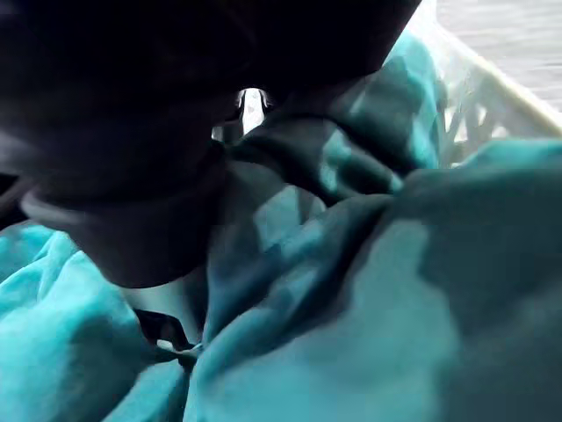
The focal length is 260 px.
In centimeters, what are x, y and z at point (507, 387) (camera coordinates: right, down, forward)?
(3.4, 2.4, 3.8)

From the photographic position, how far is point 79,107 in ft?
0.157

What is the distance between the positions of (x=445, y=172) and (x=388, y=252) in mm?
25

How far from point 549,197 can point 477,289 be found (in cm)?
2.3

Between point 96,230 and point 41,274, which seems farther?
point 41,274

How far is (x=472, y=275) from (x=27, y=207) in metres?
0.093

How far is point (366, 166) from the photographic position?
0.076 meters

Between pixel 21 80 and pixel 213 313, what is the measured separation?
68 mm

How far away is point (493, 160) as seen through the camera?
0.199 ft

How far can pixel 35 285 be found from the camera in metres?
0.083

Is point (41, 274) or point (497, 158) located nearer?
point (497, 158)

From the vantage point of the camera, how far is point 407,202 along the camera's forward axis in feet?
0.203

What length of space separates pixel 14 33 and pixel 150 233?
0.138ft

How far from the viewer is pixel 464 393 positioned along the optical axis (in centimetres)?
3.9

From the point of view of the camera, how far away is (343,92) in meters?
0.080

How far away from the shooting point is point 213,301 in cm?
6.2

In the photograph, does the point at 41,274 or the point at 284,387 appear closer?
the point at 284,387

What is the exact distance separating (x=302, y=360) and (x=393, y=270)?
26mm

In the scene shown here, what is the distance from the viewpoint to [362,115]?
3.06 inches

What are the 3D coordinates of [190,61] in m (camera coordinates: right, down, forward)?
(-0.014, -0.028, 0.047)

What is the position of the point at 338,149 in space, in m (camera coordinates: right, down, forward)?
(0.019, -0.020, 0.075)
